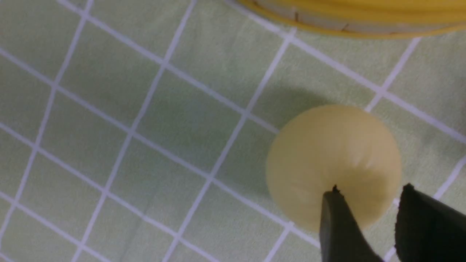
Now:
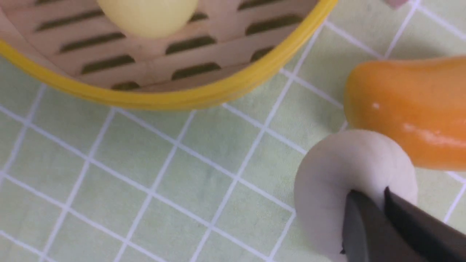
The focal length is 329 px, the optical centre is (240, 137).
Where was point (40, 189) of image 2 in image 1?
[180, 155]
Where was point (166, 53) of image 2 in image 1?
out of view
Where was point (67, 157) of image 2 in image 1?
[216, 112]
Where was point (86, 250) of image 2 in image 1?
[238, 234]
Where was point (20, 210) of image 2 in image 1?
[155, 180]
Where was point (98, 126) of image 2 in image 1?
[260, 68]
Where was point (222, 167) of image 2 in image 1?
[451, 131]
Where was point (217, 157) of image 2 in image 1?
[446, 114]
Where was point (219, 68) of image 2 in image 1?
out of view
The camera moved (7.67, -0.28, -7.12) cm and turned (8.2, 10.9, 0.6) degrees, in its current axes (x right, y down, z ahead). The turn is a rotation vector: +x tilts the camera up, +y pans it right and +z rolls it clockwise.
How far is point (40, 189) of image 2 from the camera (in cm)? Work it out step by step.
Match in image 1: (180, 155)
Lens distortion: small
Corrected for the turn = (180, 155) rotated by (-8.2, -10.9, -0.6) degrees = (111, 206)
Disparity in x = 111 - 40 = 71 px
Pixels from centre = 111 - 240 = -129 px
Depth = (focal length * move right - pixels from centre * move ahead) / disparity = (329 * 7.67 - (-129) * (-7.12)) / 71 = (2523.43 - 918.48) / 71 = 1604.95 / 71 = 22.6 cm
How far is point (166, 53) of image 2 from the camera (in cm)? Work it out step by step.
Match in image 1: out of view, so can't triangulate
Depth by eye ~ 19.8 cm
